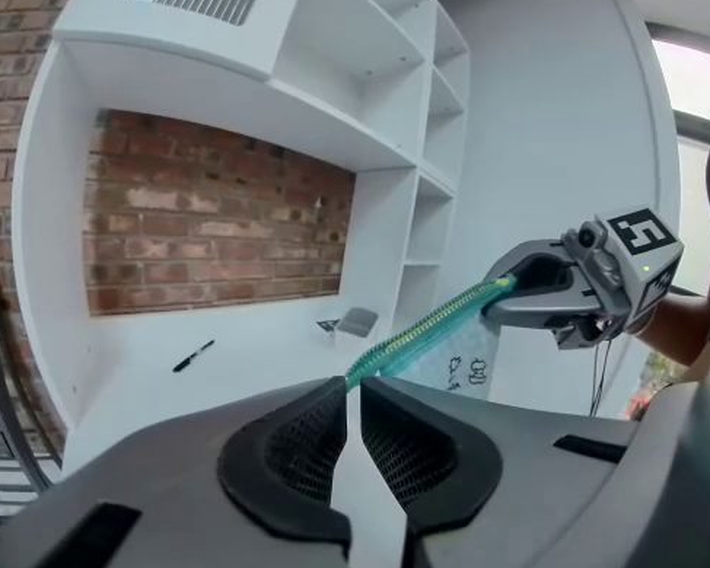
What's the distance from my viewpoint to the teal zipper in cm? 15.5
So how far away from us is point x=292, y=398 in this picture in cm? 8.2
